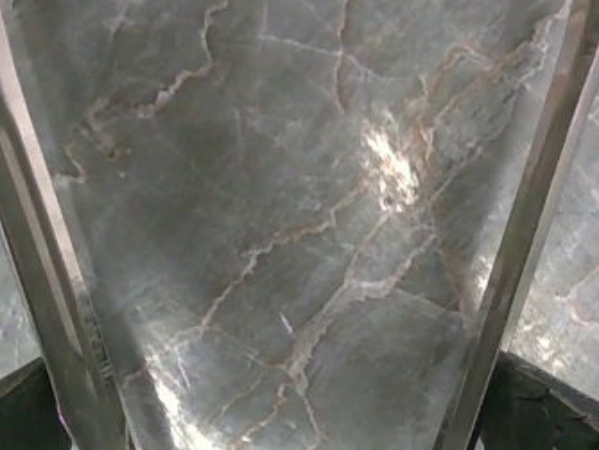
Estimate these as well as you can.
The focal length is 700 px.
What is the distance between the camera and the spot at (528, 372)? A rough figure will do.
13 cm
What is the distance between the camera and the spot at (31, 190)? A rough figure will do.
14 cm
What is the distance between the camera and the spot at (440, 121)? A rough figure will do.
14 cm
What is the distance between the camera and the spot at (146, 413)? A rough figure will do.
15 cm
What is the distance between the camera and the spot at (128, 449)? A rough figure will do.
15 cm
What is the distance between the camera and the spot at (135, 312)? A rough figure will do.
15 cm
